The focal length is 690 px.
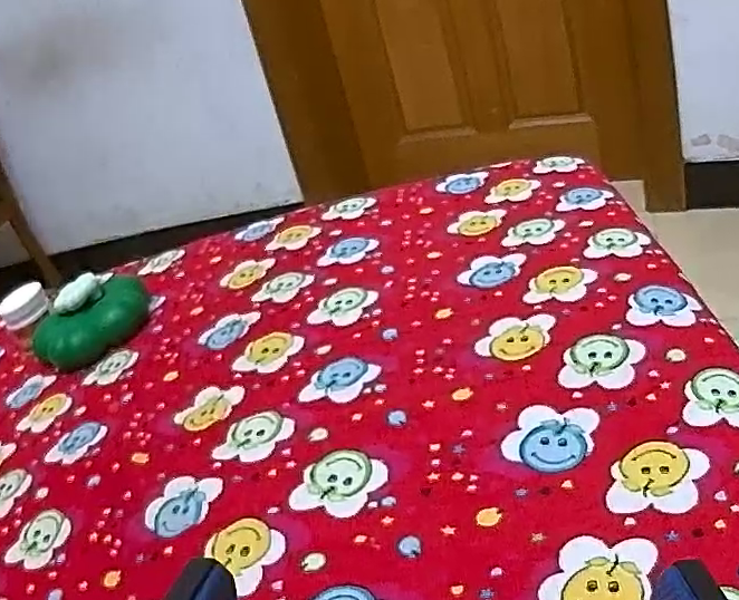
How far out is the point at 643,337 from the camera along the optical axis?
293 mm

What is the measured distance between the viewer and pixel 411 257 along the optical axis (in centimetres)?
43.3

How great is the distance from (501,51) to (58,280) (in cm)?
157.5

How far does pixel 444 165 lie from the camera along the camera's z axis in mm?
1909

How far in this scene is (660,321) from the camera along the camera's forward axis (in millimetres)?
300

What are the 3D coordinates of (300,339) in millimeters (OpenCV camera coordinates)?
(-38, 21, 379)

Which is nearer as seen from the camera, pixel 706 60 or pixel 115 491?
pixel 115 491

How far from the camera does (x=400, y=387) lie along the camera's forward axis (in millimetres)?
316

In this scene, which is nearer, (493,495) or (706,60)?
(493,495)

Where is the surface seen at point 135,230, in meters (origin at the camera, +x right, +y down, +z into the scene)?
(-0.734, -0.230, 2.082)

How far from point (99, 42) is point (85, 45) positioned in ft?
0.182

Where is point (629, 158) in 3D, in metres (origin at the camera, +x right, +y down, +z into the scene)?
(0.676, -0.389, 1.721)

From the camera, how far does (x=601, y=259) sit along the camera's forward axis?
0.365 m

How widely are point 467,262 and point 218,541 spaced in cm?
22.2

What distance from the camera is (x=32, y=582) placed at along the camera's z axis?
271 millimetres

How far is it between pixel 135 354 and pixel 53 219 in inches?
77.47

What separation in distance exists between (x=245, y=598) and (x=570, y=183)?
358 mm

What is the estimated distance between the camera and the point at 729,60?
1333 mm

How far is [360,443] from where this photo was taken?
0.291 meters

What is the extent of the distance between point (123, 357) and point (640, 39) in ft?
4.436

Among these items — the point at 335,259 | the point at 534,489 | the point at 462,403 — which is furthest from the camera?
the point at 335,259

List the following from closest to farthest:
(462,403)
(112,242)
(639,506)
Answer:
(639,506)
(462,403)
(112,242)

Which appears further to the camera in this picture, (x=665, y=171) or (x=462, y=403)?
(x=665, y=171)
